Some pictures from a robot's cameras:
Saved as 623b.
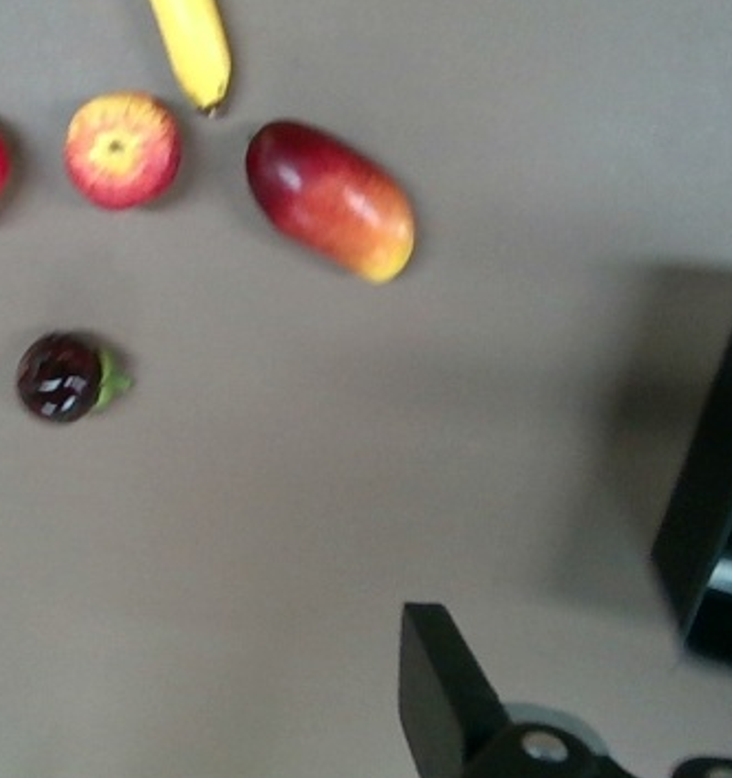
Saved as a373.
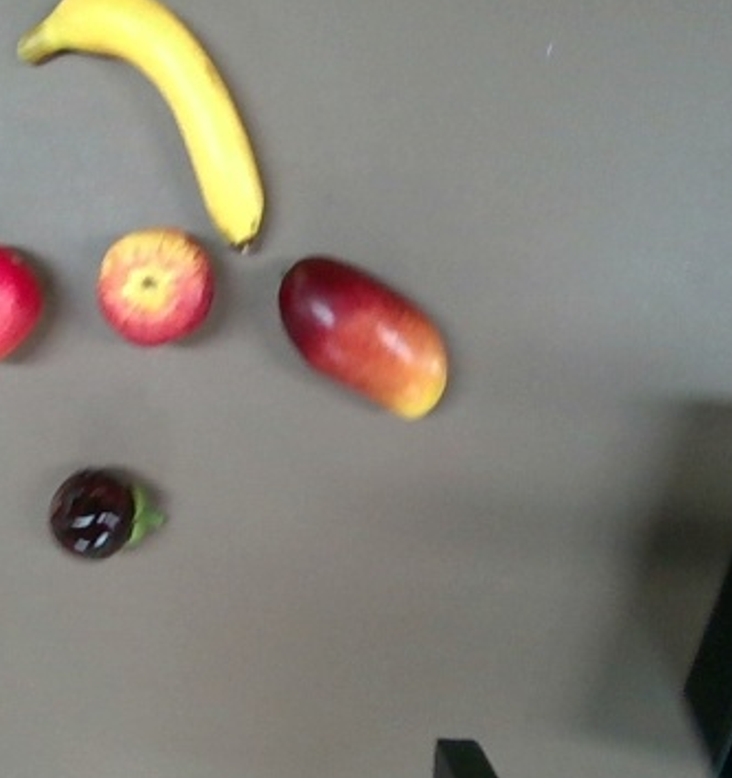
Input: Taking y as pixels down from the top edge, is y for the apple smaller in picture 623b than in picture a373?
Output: Yes.
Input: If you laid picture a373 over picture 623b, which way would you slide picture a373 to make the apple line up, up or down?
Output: Up.
